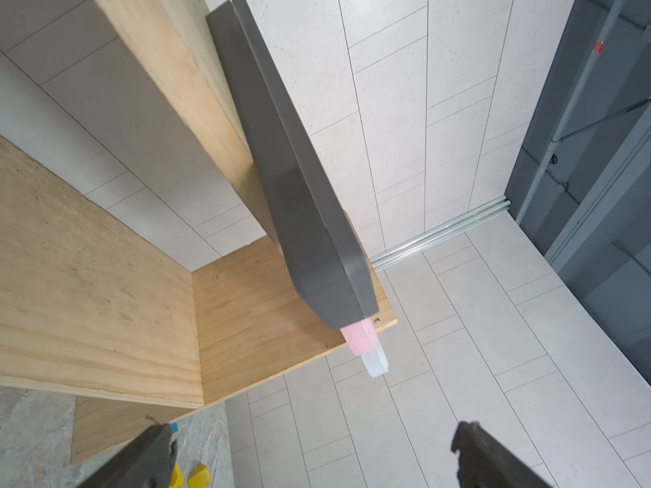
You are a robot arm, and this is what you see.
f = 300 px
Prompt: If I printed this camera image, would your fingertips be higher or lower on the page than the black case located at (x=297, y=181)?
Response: lower

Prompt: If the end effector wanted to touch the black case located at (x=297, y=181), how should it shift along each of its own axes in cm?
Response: 0.8 cm left, 6.1 cm up, 6.1 cm forward

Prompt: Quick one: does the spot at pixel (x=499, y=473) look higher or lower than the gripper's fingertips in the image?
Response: lower

